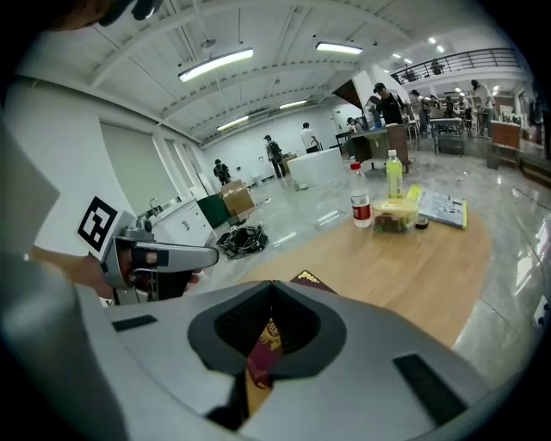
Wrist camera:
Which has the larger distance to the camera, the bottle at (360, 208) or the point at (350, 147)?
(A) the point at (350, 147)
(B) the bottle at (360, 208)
A

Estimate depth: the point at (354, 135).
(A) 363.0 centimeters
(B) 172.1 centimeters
B

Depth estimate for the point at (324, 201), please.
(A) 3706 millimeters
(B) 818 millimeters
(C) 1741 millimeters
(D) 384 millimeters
C

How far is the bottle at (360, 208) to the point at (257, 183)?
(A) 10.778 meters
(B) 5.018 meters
B

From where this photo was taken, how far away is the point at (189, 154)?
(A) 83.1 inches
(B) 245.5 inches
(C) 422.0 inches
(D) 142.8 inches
D

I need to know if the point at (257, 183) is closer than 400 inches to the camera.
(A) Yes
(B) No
A

